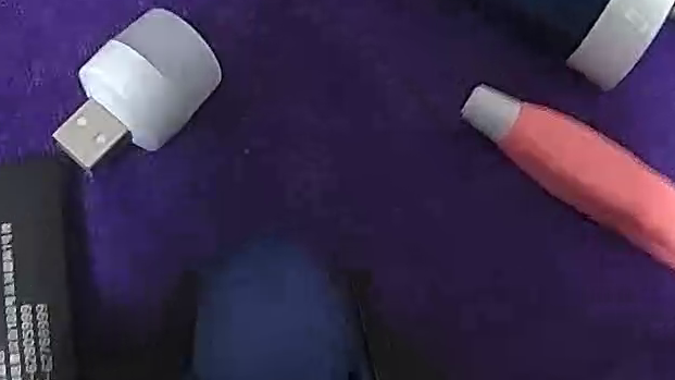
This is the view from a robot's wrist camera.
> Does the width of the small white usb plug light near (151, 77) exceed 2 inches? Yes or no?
no
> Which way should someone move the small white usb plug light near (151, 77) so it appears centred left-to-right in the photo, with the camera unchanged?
right
